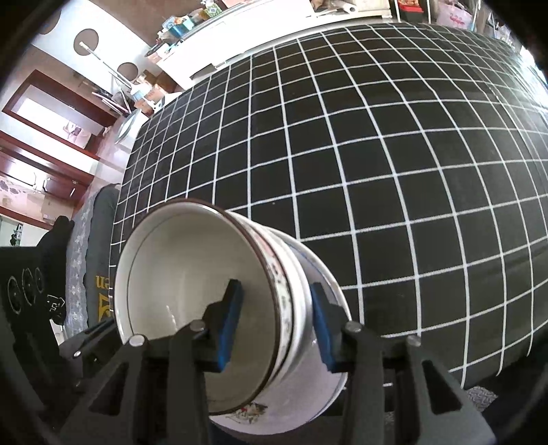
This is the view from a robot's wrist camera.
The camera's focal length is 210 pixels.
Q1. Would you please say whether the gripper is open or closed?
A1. The gripper is closed on the side of the bowl, with the bowl's wall between its fingers.

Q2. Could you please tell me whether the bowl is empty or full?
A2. The bowl is empty.

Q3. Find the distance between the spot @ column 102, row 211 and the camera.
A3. 0.516 meters

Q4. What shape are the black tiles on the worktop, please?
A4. Square

